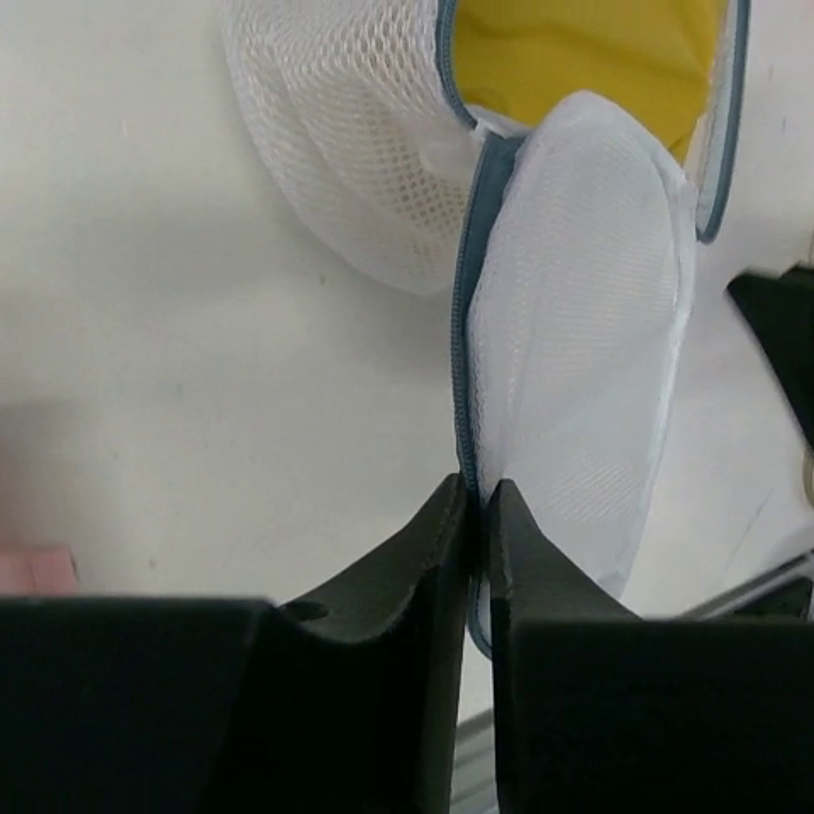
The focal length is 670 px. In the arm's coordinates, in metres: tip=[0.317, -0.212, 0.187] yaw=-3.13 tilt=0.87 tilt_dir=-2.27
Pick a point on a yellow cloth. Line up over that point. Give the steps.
Yellow cloth: at (523, 51)
Going straight down, the gripper lands at: (248, 365)
Error right in the picture: about 0.099 m
Error up in the picture: about 0.125 m
Picture right, in the arm's axes = (cos(yaw), sin(yaw)) = (cos(-3.13), sin(-3.13)) = (-1.000, -0.012)
Picture up, in the arm's axes = (-sin(yaw), cos(yaw)) = (0.012, -1.000)
Move = error right * picture right + error up * picture up = 0.099 * (-1.000, -0.012) + 0.125 * (0.012, -1.000) = (-0.098, -0.126) m
New position = tip + move = (0.317, -0.212) + (-0.098, -0.126) = (0.219, -0.338) m
Distance to move = sqrt((-0.098)^2 + (-0.126)^2) = 0.160 m
Lined up before moving (within 0.02 m)? 0.160 >= 0.02, so no
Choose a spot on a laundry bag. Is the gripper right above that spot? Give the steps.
Laundry bag: at (528, 153)
Going straight down, the gripper lands at: (248, 365)
Error right in the picture: about 0.014 m
Error up in the picture: about 0.072 m
Picture right, in the arm's axes = (cos(yaw), sin(yaw)) = (cos(-3.13), sin(-3.13)) = (-1.000, -0.012)
Picture up, in the arm's axes = (-sin(yaw), cos(yaw)) = (0.012, -1.000)
Move = error right * picture right + error up * picture up = 0.014 * (-1.000, -0.012) + 0.072 * (0.012, -1.000) = (-0.013, -0.072) m
New position = tip + move = (0.317, -0.212) + (-0.013, -0.072) = (0.304, -0.284) m
Distance to move = sqrt((-0.013)^2 + (-0.072)^2) = 0.073 m
Lined up (within 0.02 m)? 0.073 >= 0.02, so no
